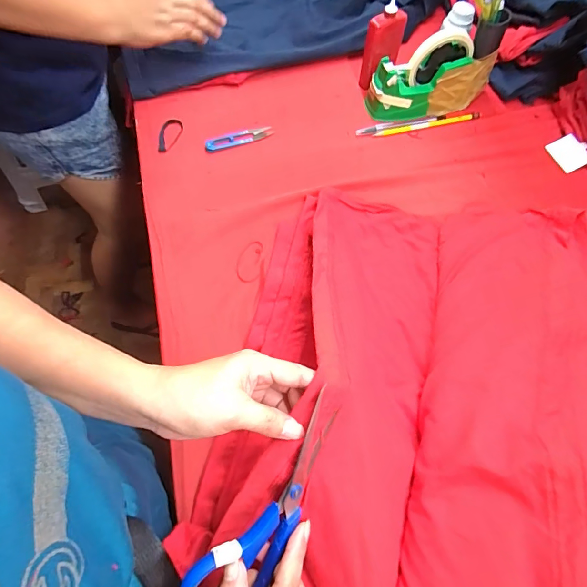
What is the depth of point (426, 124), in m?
0.586
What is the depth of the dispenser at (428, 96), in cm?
56.2
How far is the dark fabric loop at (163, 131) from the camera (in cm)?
56.3
